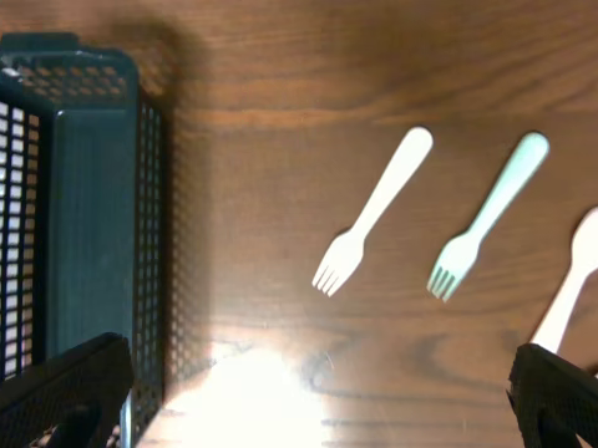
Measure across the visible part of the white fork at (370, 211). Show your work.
Physical span ≈ 16.1 cm
Opposite edges: (322, 290), (423, 128)
Apparent span = √((423 - 322)² + (290 - 128)²) = 191 px
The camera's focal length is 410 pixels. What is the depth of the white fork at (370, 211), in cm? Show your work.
Distance = focal length × physical span / apparent span = 410 × 16.1 / 191 = 34.6 cm
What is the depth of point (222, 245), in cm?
34.7
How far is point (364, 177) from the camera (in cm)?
34.5
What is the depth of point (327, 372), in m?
0.340
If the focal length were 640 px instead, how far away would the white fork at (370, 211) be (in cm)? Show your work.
Distance = focal length × physical span / apparent span = 640 × 16.1 / 191 = 53.9 cm
